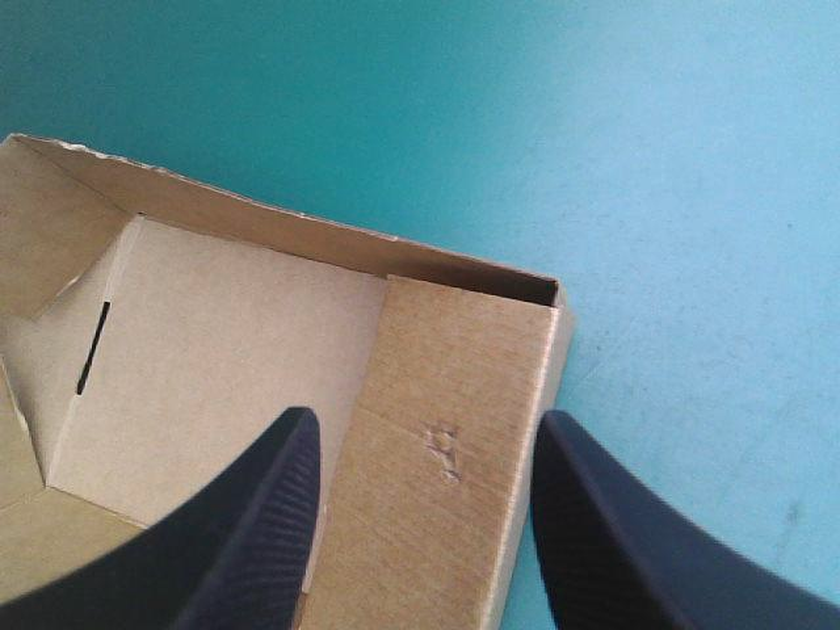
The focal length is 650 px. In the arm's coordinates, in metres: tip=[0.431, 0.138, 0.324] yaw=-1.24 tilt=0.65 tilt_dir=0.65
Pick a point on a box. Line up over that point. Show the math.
Box: pixel (179, 309)
Spot straight below the gripper: (502, 454)
Error right in the image ≈ -0.214 m
Error up in the image ≈ 0.085 m
Image right, in the arm's axes = (cos(yaw), sin(yaw)) = (cos(-1.24), sin(-1.24)) = (0.325, -0.946)
Image up, in the arm's axes = (-sin(yaw), cos(yaw)) = (0.946, 0.325)
Move = error right × image right + error up × image up = -0.214 × (0.325, -0.946) + 0.085 × (0.946, 0.325) = (0.011, 0.230) m
Target = tip + move = (0.431, 0.138) + (0.011, 0.230) = (0.442, 0.368) m
Distance to move = √(0.011² + 0.230²) = 0.230 m
Lined up already (within 0.02 m)? 0.230 ≥ 0.02, so no
